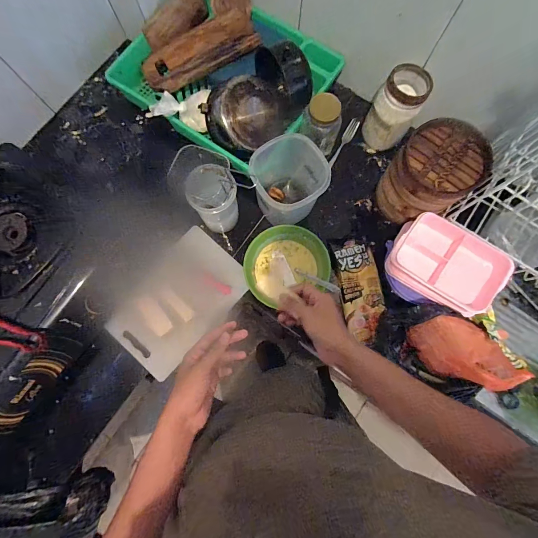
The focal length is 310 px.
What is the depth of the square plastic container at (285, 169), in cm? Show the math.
Edge pixels: (289, 133), (289, 224)
Actual size ≈ 19.3 cm
Size in pixels = 224 - 133 = 91 px
Distance from the camera = focal length × actual size / size in pixels = 310 × 19.3 / 91 = 65.7 cm
